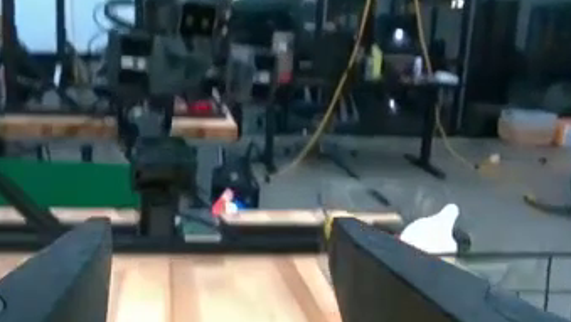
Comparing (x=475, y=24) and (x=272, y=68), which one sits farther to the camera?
(x=475, y=24)

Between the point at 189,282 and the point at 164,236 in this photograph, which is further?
the point at 164,236

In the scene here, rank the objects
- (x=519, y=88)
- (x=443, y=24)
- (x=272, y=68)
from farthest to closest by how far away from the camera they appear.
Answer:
(x=519, y=88)
(x=443, y=24)
(x=272, y=68)

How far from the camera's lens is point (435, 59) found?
5.16 meters

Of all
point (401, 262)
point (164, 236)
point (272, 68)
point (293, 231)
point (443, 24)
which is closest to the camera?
point (401, 262)

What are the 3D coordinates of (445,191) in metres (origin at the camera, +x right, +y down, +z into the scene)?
(1.091, 0.210, 4.125)

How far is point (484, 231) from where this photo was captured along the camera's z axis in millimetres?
3417

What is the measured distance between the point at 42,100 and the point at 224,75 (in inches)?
58.70

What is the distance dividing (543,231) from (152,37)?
3395 millimetres

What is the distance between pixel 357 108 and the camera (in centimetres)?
478.5

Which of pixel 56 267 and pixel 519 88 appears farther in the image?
pixel 519 88

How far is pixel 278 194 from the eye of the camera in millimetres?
3761

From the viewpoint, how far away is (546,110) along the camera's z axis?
563.5 cm

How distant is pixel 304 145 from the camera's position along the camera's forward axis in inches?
180.90

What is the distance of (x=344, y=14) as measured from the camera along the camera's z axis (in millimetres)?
4780

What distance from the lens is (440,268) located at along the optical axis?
0.289 ft

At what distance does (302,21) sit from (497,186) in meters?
1.96

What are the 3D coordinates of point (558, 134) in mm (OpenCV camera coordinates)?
(2498, -257, 5658)

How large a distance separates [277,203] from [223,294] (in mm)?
2951

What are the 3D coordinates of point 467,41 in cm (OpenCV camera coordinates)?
(157.3, -106.6, 521.4)

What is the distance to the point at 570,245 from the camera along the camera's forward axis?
3310mm

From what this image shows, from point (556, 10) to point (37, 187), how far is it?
5.15 m

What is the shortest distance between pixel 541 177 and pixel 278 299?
4.43m
